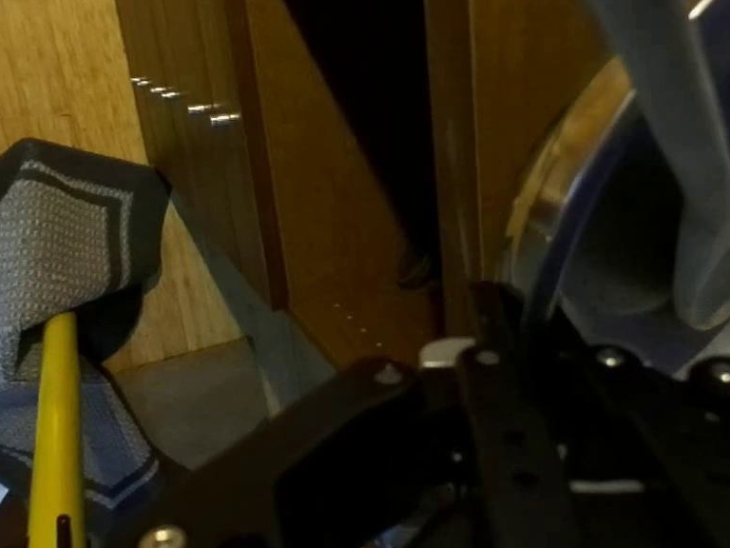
**please estimate depth for the spot at (392, 262)
Answer in a sentence.**
The image puts the spot at (392, 262) at a depth of 0.68 metres.

**please estimate depth for the spot at (255, 88)
Answer in a sentence.**
The image puts the spot at (255, 88) at a depth of 0.59 metres.

**please estimate depth for the spot at (128, 266)
Answer in a sentence.**
The image puts the spot at (128, 266) at a depth of 1.67 metres.

**please estimate depth for the spot at (701, 259)
Answer in a sentence.**
The image puts the spot at (701, 259) at a depth of 0.17 metres.

**please estimate depth for the spot at (114, 401)
Answer in a sentence.**
The image puts the spot at (114, 401) at a depth of 1.72 metres.

**please estimate depth for the spot at (148, 229)
Answer in a sentence.**
The image puts the spot at (148, 229) at a depth of 1.72 metres.

**please estimate depth for the spot at (185, 338)
Answer in a sentence.**
The camera is separated from the spot at (185, 338) by 1.83 metres.

